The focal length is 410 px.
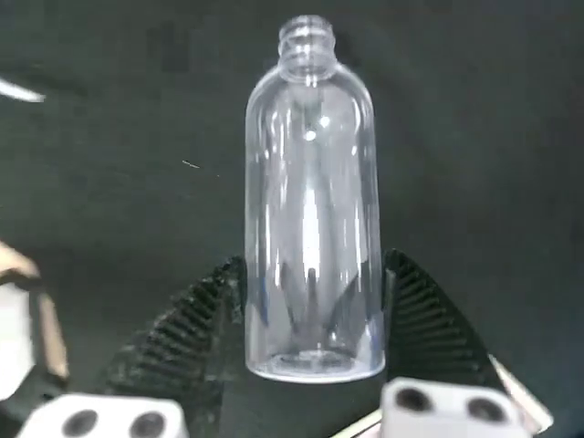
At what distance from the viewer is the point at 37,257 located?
0.618 feet

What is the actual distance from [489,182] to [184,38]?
136 millimetres

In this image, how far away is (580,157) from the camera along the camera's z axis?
0.567 ft

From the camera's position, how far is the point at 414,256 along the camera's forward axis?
0.19 meters

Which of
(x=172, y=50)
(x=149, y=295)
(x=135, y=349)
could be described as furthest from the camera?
(x=149, y=295)

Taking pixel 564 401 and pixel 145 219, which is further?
pixel 564 401

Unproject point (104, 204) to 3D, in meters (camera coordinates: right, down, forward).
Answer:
(-0.078, -0.004, 0.178)

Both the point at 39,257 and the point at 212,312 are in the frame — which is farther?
the point at 39,257

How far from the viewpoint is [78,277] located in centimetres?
19.4

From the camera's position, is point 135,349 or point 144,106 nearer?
point 135,349

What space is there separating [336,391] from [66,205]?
0.544 feet

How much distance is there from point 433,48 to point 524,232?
0.09 metres

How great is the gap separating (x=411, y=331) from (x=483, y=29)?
4.59 inches

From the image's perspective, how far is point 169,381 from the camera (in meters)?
0.09

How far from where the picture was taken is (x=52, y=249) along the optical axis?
18.7 centimetres

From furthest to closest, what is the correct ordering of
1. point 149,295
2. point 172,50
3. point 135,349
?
1. point 149,295
2. point 172,50
3. point 135,349

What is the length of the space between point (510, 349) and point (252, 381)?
137mm

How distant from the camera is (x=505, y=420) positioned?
0.238 feet

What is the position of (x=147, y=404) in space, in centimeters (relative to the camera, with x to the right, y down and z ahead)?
(-2.6, 3.6, 7.9)

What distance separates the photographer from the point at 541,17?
0.490 ft

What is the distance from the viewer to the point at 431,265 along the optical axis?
0.20 metres

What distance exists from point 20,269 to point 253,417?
0.14 metres

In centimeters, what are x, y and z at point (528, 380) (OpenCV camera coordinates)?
(13.3, 9.1, 22.8)
